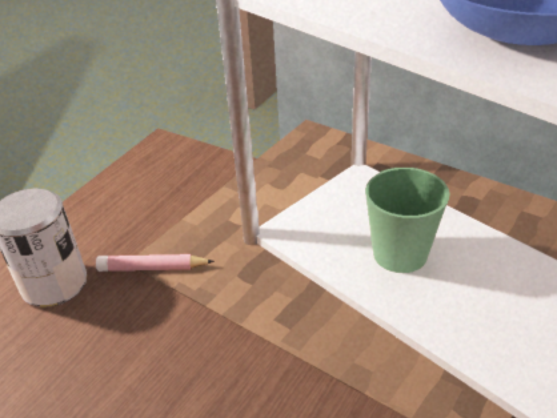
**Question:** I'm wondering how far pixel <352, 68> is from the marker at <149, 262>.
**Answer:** about 0.594 m

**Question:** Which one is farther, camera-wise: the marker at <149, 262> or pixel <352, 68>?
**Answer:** pixel <352, 68>

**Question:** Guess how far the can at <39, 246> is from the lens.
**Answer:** about 0.626 m

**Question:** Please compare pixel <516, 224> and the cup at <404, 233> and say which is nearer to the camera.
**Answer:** the cup at <404, 233>

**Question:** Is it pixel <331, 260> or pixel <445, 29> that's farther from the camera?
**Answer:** pixel <331, 260>

